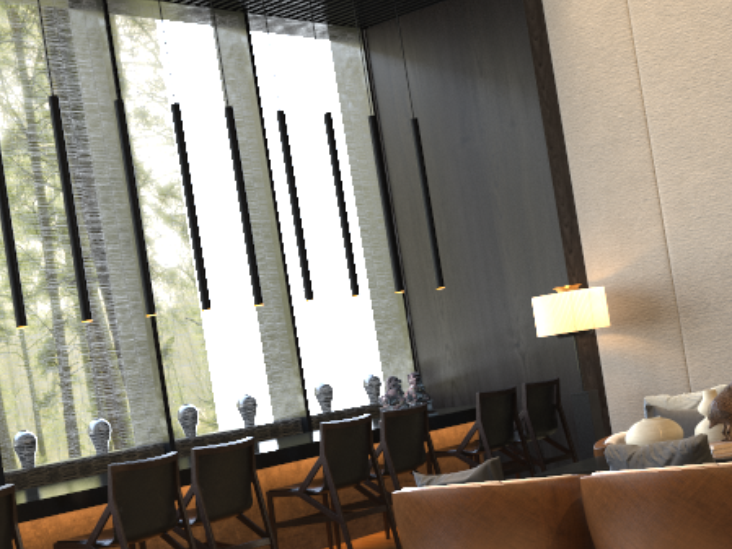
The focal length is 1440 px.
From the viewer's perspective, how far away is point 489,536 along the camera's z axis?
542 centimetres

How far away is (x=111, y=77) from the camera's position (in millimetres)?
9964

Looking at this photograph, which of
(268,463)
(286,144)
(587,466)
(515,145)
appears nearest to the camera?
(587,466)

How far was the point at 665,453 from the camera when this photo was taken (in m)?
5.02

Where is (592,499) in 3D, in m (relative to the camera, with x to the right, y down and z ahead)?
(0.80, 0.80, 5.18)

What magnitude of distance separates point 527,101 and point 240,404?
3318 millimetres

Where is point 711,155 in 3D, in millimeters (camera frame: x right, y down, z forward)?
(1723, -591, 7453)

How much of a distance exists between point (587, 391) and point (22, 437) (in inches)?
140

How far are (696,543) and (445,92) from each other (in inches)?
293

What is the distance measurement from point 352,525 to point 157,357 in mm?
1791

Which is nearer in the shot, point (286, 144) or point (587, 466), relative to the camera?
point (587, 466)

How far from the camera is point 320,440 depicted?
8.02m

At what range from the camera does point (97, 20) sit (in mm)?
10026

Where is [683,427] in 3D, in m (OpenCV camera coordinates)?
(1.49, 0.73, 6.94)

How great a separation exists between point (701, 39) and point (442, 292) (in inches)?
193

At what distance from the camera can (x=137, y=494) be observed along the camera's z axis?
6840 mm

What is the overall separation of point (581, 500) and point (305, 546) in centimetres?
366

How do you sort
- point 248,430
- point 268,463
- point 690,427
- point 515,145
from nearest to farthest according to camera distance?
point 690,427
point 268,463
point 248,430
point 515,145

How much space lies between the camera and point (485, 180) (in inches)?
464

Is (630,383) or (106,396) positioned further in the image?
(106,396)

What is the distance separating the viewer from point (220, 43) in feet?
37.2

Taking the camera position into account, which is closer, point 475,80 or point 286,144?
point 286,144

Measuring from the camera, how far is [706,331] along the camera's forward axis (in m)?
7.50
